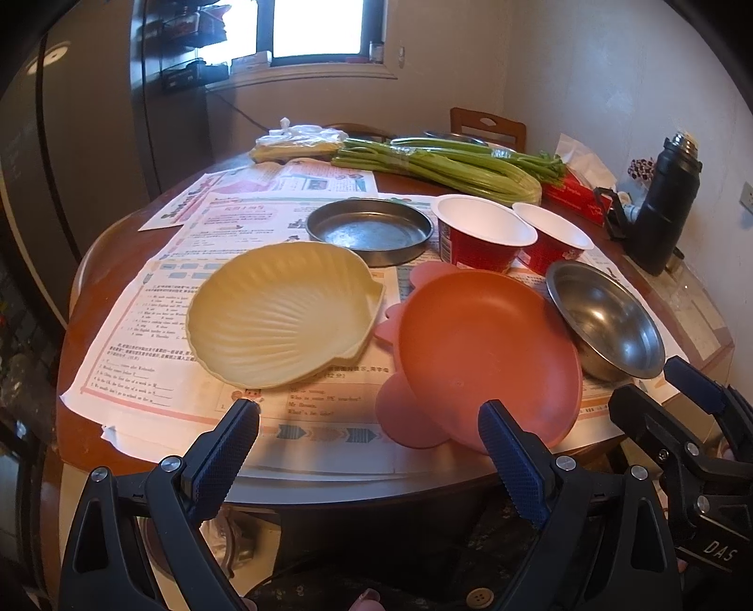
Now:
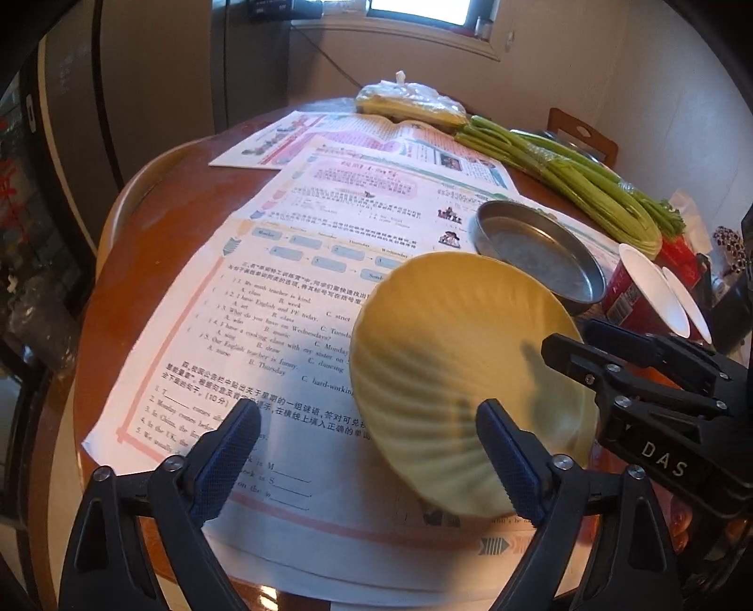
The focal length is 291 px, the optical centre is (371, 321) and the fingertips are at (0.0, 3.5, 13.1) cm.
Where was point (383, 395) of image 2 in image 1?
[204, 339]
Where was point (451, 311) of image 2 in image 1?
[255, 283]
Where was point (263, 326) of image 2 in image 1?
[160, 317]
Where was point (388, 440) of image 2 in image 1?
[208, 360]
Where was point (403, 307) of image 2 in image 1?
[218, 290]
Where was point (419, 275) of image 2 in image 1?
[230, 269]
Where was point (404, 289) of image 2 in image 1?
[220, 280]
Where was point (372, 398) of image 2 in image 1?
[196, 341]
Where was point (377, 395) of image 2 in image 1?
[200, 339]
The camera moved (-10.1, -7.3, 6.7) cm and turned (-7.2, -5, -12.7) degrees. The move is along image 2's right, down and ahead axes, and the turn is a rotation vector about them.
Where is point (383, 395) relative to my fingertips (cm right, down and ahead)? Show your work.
In image 1: (204, 339)
Lens distortion: too large to triangulate
Depth by eye ≈ 12.4 cm
Right of the camera = (x - centre x) × depth / focal length = (383 - 371) × 12.4 / 291 = 0.5 cm
Down from the camera = (y - centre y) × depth / focal length = (395 - 321) × 12.4 / 291 = 3.2 cm
Offset = (right, down, depth) - fingertips = (0.5, 3.2, 12.4) - (0.0, 3.5, 13.1) = (0.5, -0.3, -0.7) cm
Between the fingers? yes
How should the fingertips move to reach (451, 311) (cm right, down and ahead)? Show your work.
In image 1: (255, 283)
Lens distortion: small
Corrected for the turn = (255, 283) rotated by (7.2, 5, 12.7) degrees = (295, 225)
Parallax in x = 295 - 451 = -156 px
Pixels from centre = 295 - 371 = -76 px
Depth = (focal length × move right - pixels from centre × move ahead) / parallax = (291 × (-10.1) - (-76) × 6.7) / (-156) = (-2939.1 - (-509.2)) / (-156) = -2429.9 / (-156) = 15.6 cm
Right of the camera = (x - centre x) × depth / focal length = (451 - 371) × 15.6 / 291 = 4.3 cm
Down from the camera = (y - centre y) × depth / focal length = (311 - 321) × 15.6 / 291 = -0.5 cm
Offset = (right, down, depth) - fingertips = (4.3, -0.5, 15.6) - (0.0, 3.5, 13.1) = (4.3, -4.0, 2.5) cm
Between the fingers? no
